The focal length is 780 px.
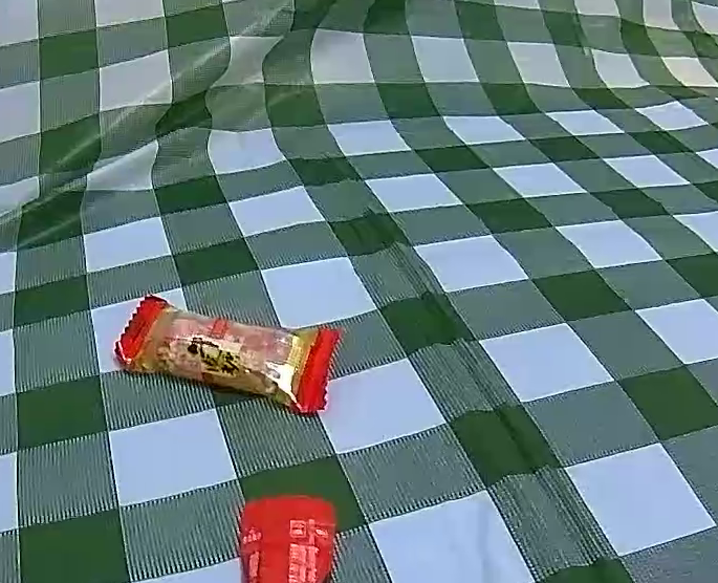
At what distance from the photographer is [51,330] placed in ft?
0.830

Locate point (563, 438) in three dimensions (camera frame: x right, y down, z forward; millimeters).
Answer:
(56, 39, 208)

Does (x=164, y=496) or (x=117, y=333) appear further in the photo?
(x=117, y=333)

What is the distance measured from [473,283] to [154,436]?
12.2 cm

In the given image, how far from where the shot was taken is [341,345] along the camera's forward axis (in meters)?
0.243

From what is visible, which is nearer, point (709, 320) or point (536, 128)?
point (709, 320)

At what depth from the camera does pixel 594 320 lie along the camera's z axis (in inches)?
10.04

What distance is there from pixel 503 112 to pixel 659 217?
12.0 cm

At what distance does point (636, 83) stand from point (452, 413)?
325 millimetres

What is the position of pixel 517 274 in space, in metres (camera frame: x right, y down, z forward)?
(0.056, -0.007, 0.278)

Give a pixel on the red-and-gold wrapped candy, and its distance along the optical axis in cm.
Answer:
[227,354], 23.0 cm

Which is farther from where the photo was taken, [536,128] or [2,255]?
[536,128]

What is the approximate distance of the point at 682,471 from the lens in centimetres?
19.8

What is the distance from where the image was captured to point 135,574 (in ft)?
0.562

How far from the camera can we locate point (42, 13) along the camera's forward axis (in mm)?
343

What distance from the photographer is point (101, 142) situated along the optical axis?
323mm

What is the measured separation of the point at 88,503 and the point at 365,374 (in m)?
0.088

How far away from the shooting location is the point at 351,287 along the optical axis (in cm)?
27.0
